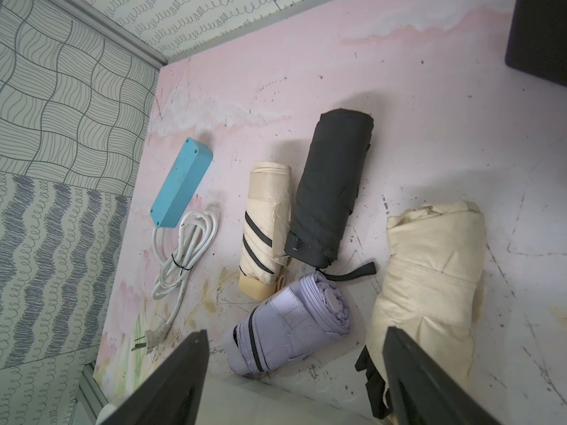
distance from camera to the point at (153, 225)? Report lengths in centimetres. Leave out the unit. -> 51.1
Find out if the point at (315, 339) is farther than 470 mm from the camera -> No.
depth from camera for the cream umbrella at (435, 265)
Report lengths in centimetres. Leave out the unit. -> 16.3
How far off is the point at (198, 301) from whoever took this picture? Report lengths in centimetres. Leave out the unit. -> 39.4
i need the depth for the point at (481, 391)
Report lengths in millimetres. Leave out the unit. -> 182
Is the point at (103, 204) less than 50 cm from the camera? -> No.
